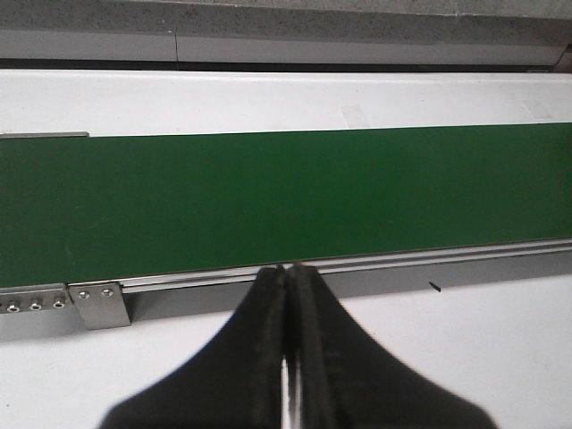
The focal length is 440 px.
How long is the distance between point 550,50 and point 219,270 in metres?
0.631

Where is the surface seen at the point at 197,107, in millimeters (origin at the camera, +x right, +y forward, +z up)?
(-111, 545, 108)

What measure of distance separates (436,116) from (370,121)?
9.7 centimetres

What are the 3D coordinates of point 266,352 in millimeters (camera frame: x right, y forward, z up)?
(-3, 77, -27)

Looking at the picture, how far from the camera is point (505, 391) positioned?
0.363 metres

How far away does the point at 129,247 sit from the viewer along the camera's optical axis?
33.1 centimetres

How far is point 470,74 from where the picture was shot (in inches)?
26.37

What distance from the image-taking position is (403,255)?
1.175 ft

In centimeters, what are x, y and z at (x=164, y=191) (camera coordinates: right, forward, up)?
(-10.3, 37.0, 0.2)

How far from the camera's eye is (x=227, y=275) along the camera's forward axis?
33.0cm

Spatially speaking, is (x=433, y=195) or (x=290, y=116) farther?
(x=290, y=116)

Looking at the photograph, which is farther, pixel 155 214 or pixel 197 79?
pixel 197 79

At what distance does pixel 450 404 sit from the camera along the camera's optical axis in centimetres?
6.2

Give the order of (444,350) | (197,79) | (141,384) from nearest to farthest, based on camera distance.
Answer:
1. (141,384)
2. (444,350)
3. (197,79)

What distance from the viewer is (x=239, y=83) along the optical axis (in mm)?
587

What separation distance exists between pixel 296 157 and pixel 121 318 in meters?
0.204

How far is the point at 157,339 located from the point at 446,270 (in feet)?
0.909

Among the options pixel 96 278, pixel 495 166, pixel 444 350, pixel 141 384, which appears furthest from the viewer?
pixel 495 166

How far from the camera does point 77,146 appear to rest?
0.391 m

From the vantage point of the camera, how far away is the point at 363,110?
58.4 centimetres

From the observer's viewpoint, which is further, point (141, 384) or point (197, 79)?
point (197, 79)

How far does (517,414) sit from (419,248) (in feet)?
0.495

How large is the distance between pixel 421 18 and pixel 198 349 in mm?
487
